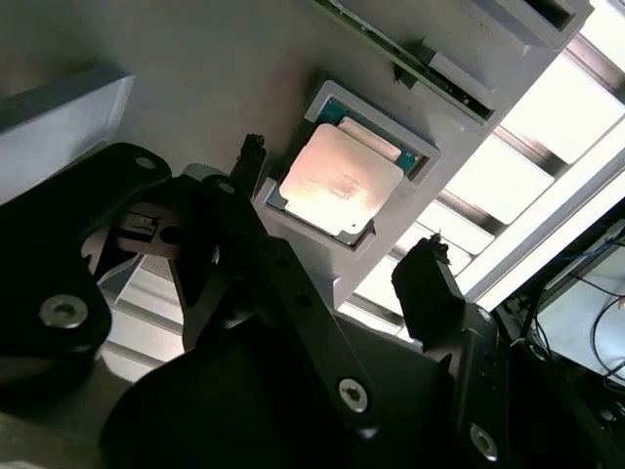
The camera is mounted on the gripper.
- How much distance separates the camera from the cpu seen at (339, 181), in centimetres? Leave out the unit.
= 16.6
- How much more depth does pixel (374, 114) have than pixel (213, 203), in centimetres? Leave out the unit.
= 5.2
- So how far away from us is pixel (100, 21) in this picture, in centimetres? Leave out the unit.
= 14.8
- What depth would a depth sensor at the camera report for pixel (119, 225), in centimetres? Leave out the unit.
= 9.1
- How far does pixel (354, 76) lie from the point of view of this shot, in centimetres? Leave out the unit.
= 15.7
